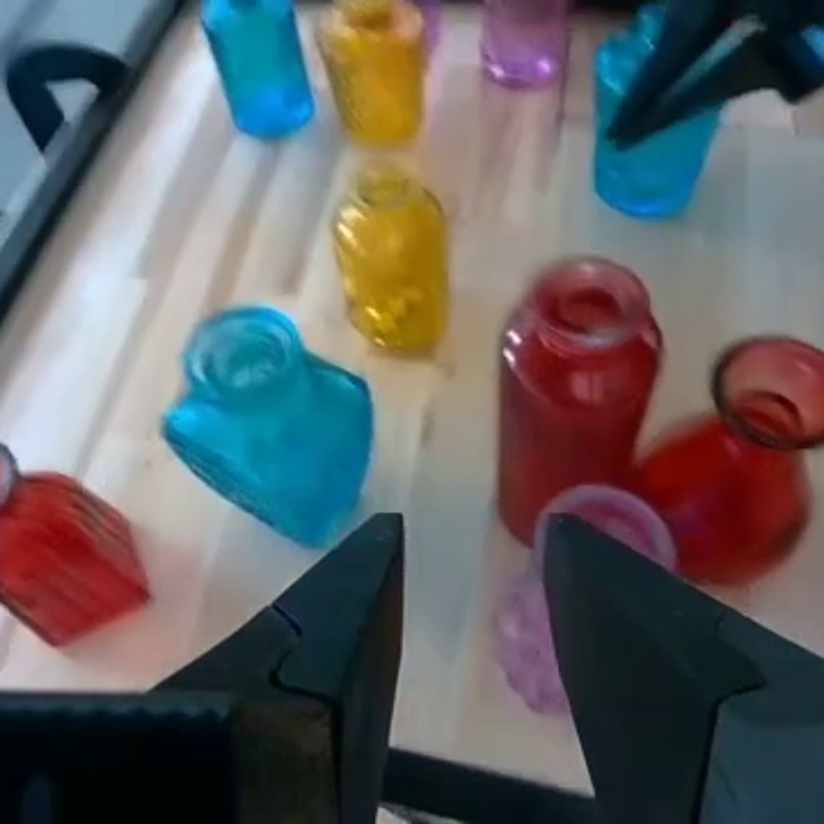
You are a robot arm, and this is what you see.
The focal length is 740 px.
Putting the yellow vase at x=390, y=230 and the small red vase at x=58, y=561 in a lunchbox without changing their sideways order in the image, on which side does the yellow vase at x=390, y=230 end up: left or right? right
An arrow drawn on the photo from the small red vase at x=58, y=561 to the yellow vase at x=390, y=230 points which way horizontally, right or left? right
